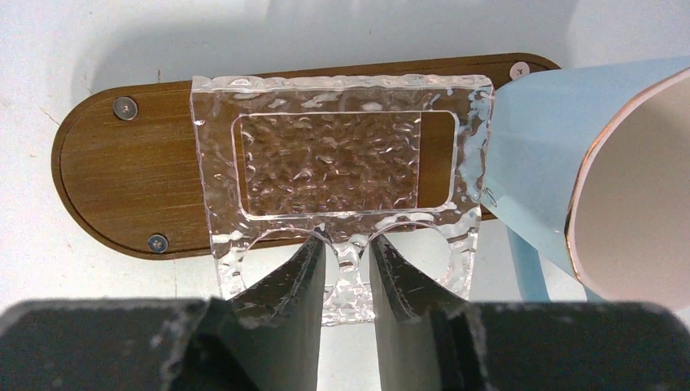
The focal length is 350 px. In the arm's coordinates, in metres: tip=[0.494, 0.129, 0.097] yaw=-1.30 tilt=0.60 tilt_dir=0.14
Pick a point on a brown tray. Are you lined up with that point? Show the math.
Brown tray: pixel (125, 169)
Where the gripper would land, going straight down: (346, 237)
Gap right in the image ≈ -0.117 m
Gap up in the image ≈ 0.019 m
Image right, in the arm's axes = (cos(yaw), sin(yaw)) = (cos(-1.30), sin(-1.30)) = (0.267, -0.964)
Image up, in the arm's axes = (-sin(yaw), cos(yaw)) = (0.964, 0.267)
Move = gap right * image right + gap up * image up = -0.117 * (0.267, -0.964) + 0.019 * (0.964, 0.267) = (-0.013, 0.118) m
Target = tip + move = (0.494, 0.129) + (-0.013, 0.118) = (0.481, 0.247) m
Length of the move = sqrt((-0.013)^2 + 0.118^2) = 0.119 m
Lined up (within 0.02 m)? 0.119 >= 0.02, so no
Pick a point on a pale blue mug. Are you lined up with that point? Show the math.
Pale blue mug: pixel (574, 146)
Where the gripper would land, going straight down: (346, 237)
Gap right in the image ≈ 0.065 m
Gap up in the image ≈ 0.044 m
Image right, in the arm's axes = (cos(yaw), sin(yaw)) = (cos(-1.30), sin(-1.30)) = (0.267, -0.964)
Image up, in the arm's axes = (-sin(yaw), cos(yaw)) = (0.964, 0.267)
Move = gap right * image right + gap up * image up = 0.065 * (0.267, -0.964) + 0.044 * (0.964, 0.267) = (0.060, -0.051) m
Target = tip + move = (0.494, 0.129) + (0.060, -0.051) = (0.554, 0.078) m
Length of the move = sqrt(0.060^2 + (-0.051)^2) = 0.079 m
Lined up (within 0.02 m)? 0.079 >= 0.02, so no
